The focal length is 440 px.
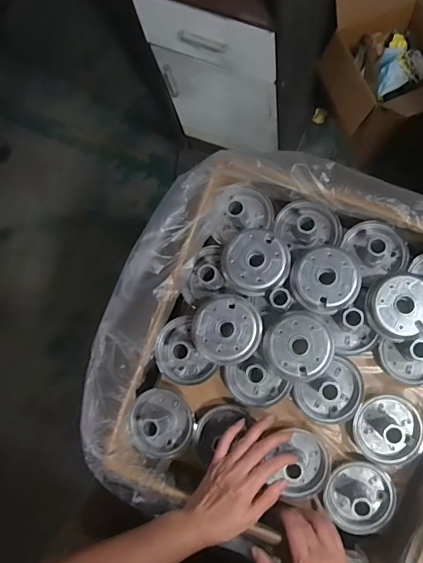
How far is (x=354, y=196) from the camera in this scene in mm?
536

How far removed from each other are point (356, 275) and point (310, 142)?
1.00 m

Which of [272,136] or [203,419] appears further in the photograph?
[272,136]

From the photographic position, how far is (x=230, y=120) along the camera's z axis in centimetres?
117.8

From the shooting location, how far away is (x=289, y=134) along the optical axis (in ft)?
4.07

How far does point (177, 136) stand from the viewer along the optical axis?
1489 mm

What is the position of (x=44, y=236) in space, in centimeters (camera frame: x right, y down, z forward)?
(-48.6, -12.7, 145.0)

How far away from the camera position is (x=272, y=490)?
19.68 inches

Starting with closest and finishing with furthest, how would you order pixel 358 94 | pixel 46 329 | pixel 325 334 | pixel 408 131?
pixel 325 334
pixel 358 94
pixel 408 131
pixel 46 329

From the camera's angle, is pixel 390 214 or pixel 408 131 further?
pixel 408 131

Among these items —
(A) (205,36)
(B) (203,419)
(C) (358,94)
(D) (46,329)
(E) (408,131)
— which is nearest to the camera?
(B) (203,419)

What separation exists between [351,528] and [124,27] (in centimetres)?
162.8

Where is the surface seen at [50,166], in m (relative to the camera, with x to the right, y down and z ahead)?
(-0.490, -0.357, 1.526)

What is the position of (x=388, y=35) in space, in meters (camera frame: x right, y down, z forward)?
(0.494, -0.672, 1.189)

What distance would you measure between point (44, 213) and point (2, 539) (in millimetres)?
1111

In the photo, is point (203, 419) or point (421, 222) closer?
point (421, 222)

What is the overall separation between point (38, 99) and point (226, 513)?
1.51 metres

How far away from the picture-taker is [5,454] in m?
1.57

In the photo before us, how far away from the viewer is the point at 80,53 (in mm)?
1618

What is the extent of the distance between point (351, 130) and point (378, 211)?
2.581 ft

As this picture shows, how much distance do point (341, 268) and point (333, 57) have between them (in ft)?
2.92

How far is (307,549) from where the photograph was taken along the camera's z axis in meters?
0.47

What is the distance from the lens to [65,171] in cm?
151.6
